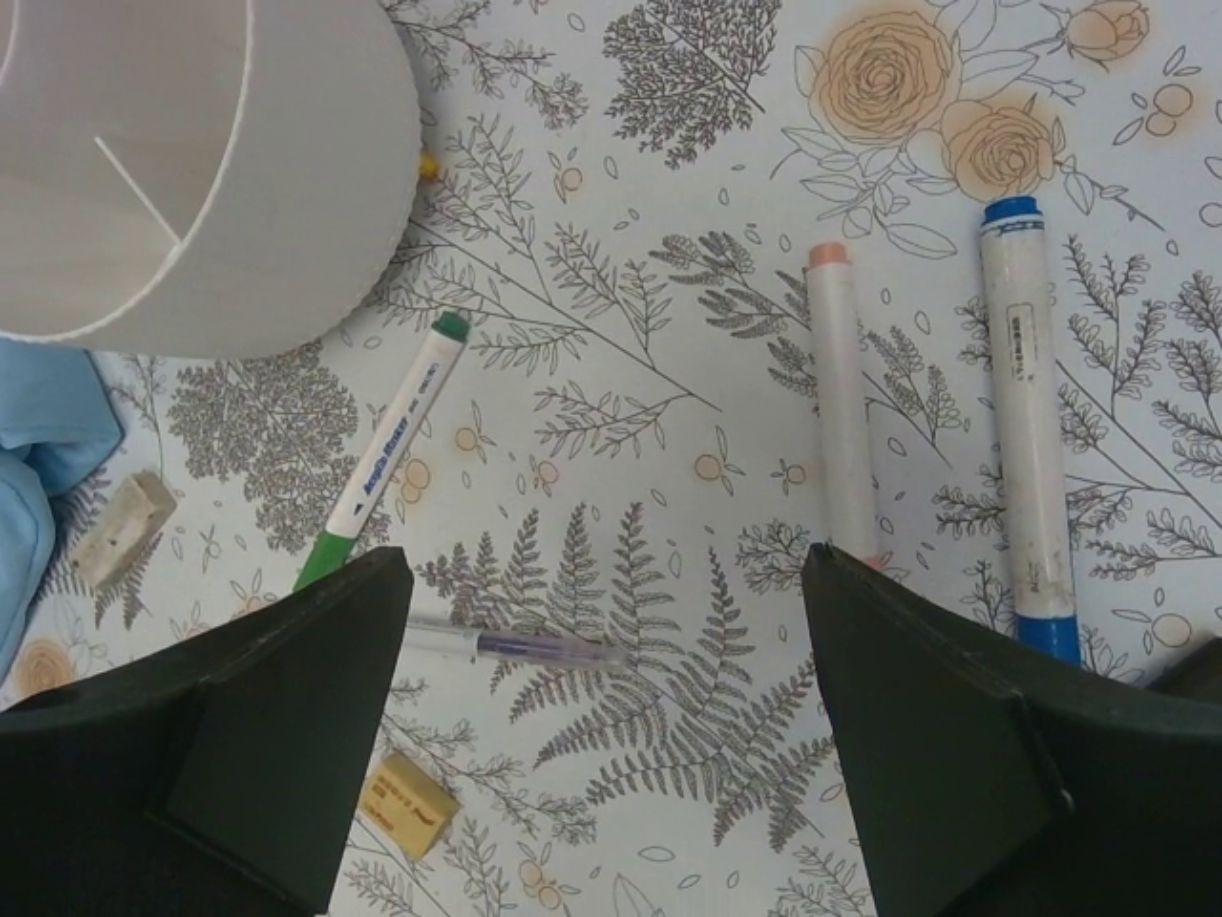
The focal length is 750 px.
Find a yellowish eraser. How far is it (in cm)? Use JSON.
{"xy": [411, 803], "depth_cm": 26.8}
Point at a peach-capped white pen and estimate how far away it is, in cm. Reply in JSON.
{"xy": [837, 402], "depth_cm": 22.0}
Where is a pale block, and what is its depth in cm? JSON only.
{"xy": [119, 530], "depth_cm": 31.2}
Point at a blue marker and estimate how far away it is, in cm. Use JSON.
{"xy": [1026, 430], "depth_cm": 19.8}
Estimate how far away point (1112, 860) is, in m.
0.060
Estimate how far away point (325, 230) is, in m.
0.217
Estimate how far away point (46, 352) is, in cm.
31.0
